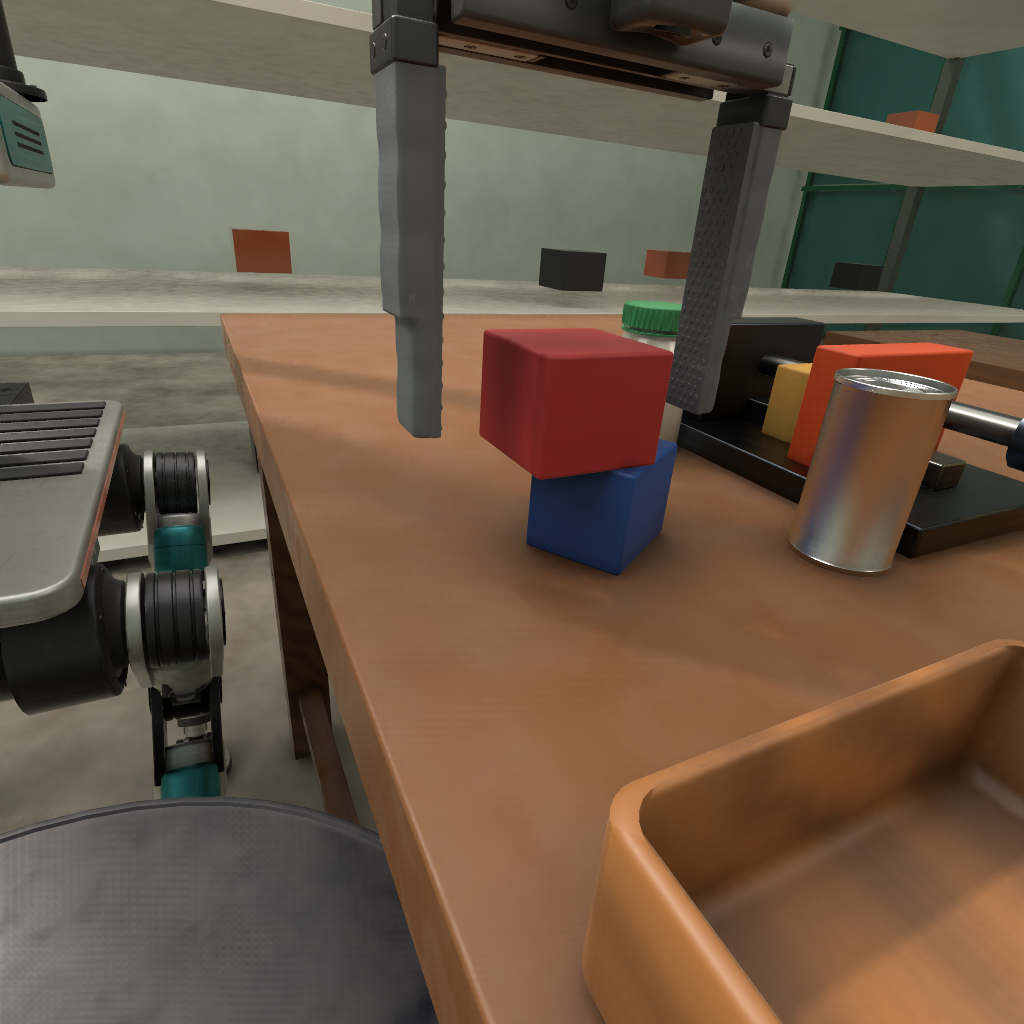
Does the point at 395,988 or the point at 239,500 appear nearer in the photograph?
the point at 395,988

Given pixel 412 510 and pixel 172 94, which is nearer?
pixel 412 510

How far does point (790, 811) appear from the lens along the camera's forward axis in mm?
142

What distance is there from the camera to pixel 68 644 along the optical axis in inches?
20.18

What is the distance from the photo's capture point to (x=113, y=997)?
1.038 ft

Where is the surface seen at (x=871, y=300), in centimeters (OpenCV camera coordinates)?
(191.4, -112.6, 325.9)

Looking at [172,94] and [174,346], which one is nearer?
[172,94]

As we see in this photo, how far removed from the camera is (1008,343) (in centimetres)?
248.3

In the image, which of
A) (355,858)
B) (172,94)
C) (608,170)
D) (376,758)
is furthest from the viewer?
(608,170)

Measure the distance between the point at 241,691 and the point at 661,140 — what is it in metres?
2.726

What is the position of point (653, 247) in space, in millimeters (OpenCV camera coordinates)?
(1243, -2323, 5377)

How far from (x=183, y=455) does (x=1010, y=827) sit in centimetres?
94.0

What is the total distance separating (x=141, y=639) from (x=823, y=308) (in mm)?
2863

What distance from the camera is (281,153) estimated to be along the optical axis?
3911 mm

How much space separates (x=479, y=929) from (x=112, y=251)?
183.50 inches

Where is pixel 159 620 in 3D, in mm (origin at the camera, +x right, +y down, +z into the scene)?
(-320, 98, 555)

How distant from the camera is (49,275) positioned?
6.326 feet

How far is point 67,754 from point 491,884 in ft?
4.285

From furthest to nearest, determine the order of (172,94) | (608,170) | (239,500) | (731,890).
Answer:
(608,170) → (172,94) → (239,500) → (731,890)

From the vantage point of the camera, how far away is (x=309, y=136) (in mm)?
3940

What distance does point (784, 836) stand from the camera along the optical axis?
14.6cm

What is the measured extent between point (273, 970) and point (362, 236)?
4640 mm

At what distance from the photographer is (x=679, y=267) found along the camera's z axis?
2939 mm
